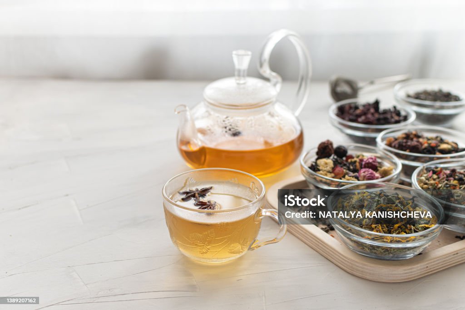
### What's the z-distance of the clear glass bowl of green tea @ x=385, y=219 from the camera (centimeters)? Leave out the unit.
69.3

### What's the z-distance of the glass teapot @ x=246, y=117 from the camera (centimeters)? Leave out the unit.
83.7

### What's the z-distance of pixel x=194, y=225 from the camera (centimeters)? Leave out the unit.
65.9

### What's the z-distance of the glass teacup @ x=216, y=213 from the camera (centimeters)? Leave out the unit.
66.0

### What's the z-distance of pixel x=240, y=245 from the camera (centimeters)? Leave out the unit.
67.8

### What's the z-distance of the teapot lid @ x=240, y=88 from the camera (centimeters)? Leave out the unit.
83.5

